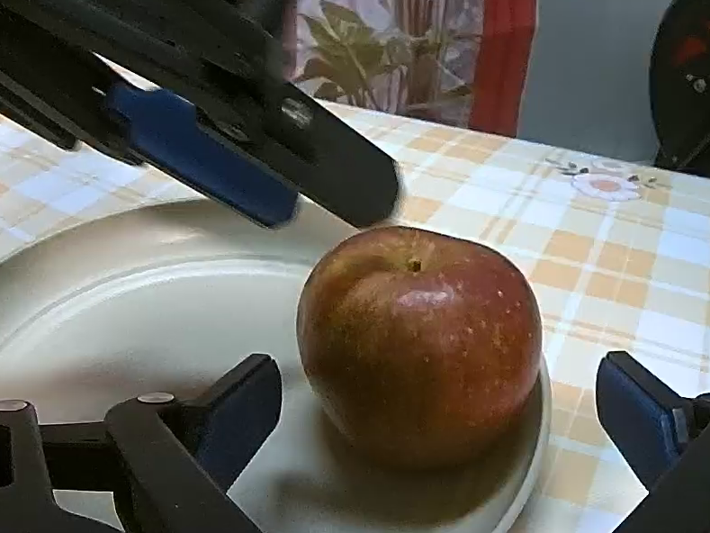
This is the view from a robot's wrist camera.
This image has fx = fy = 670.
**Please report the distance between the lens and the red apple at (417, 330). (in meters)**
0.147 meters

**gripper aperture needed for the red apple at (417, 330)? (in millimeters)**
59 millimeters

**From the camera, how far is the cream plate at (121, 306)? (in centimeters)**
22.3 centimeters

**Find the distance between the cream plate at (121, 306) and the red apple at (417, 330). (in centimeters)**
13.4 centimeters

